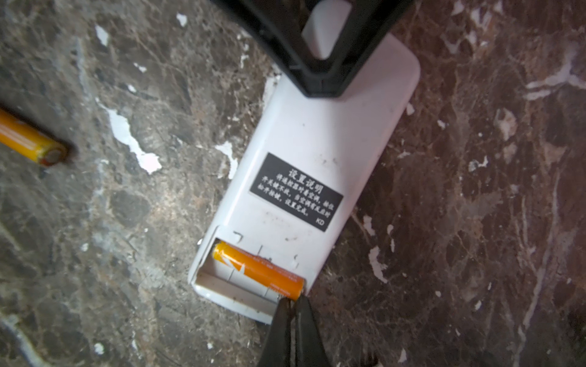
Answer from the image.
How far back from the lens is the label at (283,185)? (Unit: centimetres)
I'd estimate 9 centimetres.
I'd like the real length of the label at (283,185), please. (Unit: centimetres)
It measures roughly 4 centimetres.
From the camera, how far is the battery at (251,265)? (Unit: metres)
Around 0.09 metres.
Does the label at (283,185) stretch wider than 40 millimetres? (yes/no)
No.
